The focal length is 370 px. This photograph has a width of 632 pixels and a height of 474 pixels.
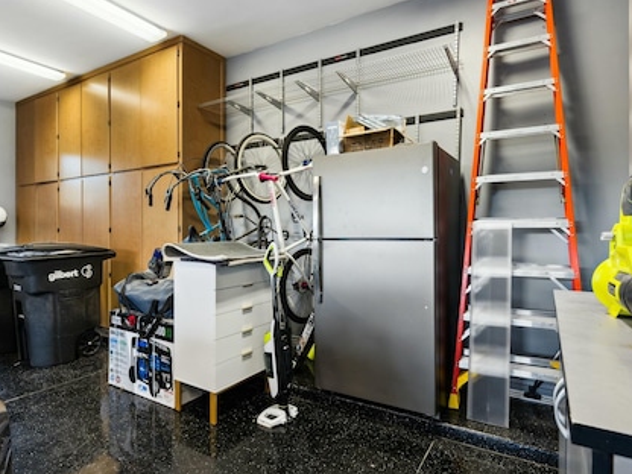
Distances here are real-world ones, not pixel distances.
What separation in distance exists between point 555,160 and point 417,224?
1054mm

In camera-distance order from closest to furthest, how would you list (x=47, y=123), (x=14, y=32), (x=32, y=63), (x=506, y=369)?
1. (x=506, y=369)
2. (x=14, y=32)
3. (x=32, y=63)
4. (x=47, y=123)

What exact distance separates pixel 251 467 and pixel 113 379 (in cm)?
145

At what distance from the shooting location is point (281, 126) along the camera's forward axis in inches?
136

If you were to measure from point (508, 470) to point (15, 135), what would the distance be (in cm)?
664

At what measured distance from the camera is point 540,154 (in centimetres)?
244

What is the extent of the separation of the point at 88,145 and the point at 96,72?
83 cm

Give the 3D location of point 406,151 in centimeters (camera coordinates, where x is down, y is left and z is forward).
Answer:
(-51, -52, 217)

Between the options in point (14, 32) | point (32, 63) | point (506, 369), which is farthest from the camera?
point (32, 63)

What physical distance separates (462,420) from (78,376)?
2.76m

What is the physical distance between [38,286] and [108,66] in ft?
8.36

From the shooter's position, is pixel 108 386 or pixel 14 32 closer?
pixel 108 386

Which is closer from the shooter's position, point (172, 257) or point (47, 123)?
point (172, 257)

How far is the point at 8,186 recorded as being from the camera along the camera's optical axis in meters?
5.00

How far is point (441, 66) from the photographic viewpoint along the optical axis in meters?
2.75

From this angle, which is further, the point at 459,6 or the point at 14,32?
the point at 14,32

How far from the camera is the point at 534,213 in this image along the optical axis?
245cm

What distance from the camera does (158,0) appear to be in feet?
9.36

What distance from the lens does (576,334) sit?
959 millimetres

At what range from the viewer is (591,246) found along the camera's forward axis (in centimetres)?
231

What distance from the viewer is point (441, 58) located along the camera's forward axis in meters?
2.75

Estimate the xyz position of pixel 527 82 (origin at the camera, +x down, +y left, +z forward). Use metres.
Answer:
(-0.94, -1.29, 2.29)

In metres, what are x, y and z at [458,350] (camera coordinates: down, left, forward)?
(0.68, -0.85, 2.27)
